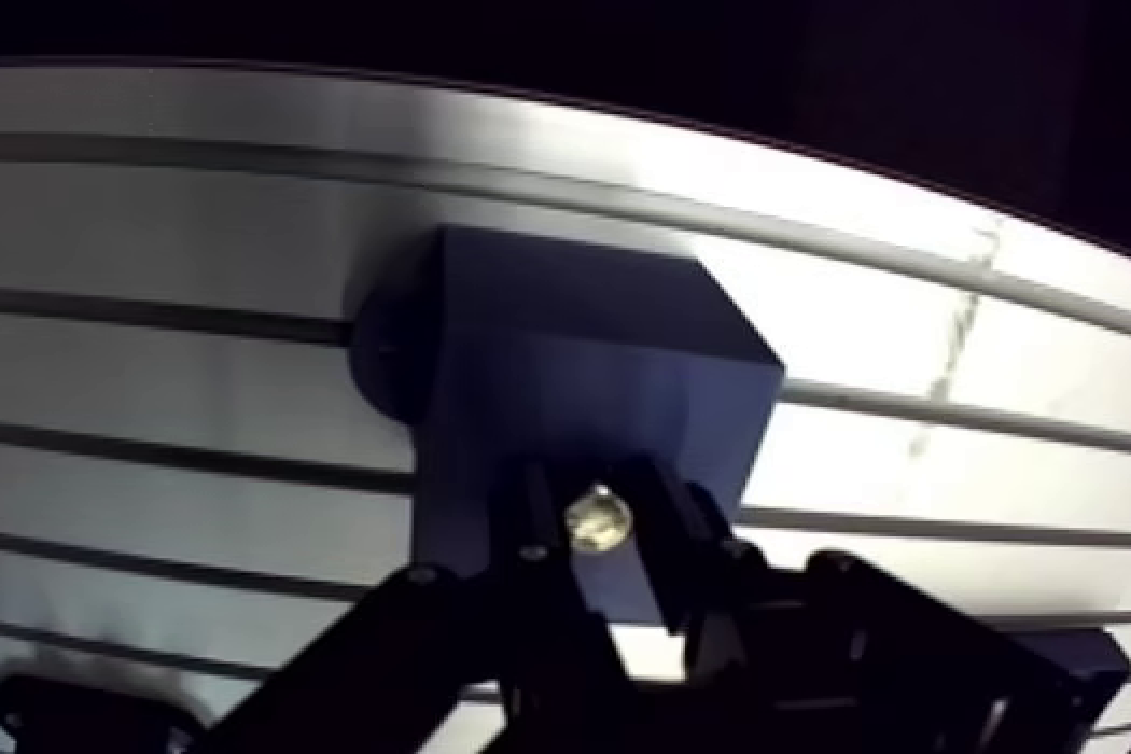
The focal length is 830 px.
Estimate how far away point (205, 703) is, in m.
0.321
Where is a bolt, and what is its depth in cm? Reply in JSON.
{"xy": [595, 513], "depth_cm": 17.4}
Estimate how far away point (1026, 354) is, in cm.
24.2
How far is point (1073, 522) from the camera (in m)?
0.281
